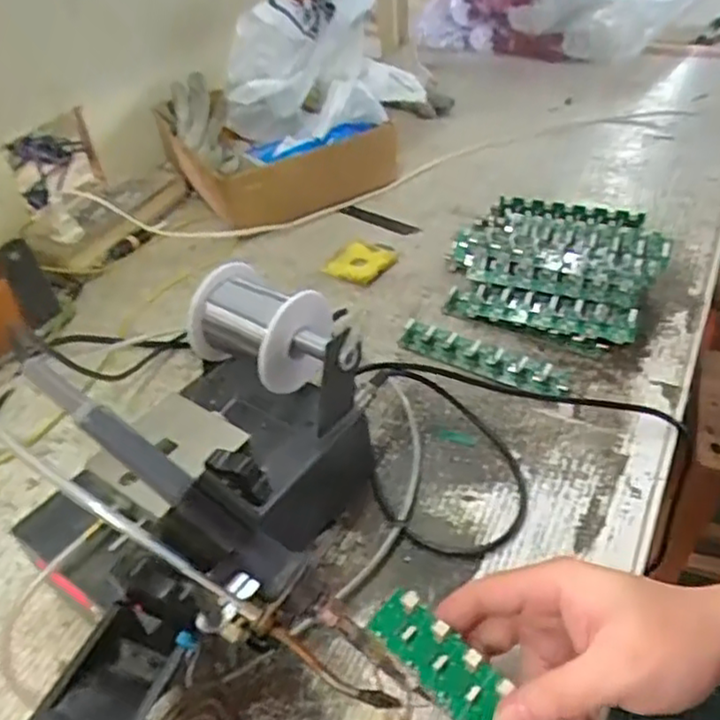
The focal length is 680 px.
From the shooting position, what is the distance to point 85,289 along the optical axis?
65.0 cm

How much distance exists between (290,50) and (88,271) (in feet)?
1.018

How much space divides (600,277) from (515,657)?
292mm

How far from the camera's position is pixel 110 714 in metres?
0.255

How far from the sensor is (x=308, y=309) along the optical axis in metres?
0.400

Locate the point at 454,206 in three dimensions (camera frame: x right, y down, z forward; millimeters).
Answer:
(98, -160, 707)

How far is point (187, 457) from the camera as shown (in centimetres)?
37.1

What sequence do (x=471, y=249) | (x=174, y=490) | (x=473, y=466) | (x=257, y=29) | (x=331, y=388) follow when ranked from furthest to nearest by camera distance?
(x=257, y=29) > (x=471, y=249) > (x=473, y=466) > (x=331, y=388) > (x=174, y=490)

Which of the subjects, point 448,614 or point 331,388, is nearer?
point 448,614

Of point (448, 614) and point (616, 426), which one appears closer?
point (448, 614)

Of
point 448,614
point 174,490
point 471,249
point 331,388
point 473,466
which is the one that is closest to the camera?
point 174,490

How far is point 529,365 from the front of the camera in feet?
1.682

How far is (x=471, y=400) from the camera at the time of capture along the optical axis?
19.97 inches

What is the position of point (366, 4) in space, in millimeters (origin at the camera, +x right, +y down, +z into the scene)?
(7, -370, 706)

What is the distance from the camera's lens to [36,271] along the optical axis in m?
0.583

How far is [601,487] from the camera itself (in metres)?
0.442

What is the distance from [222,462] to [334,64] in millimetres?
588

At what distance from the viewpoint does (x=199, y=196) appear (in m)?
0.749

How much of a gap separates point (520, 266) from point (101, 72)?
532mm

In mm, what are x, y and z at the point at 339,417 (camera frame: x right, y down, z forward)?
(-13, 34, 409)

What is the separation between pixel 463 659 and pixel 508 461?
164 mm

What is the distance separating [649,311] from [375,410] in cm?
24.9

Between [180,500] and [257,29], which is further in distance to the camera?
[257,29]
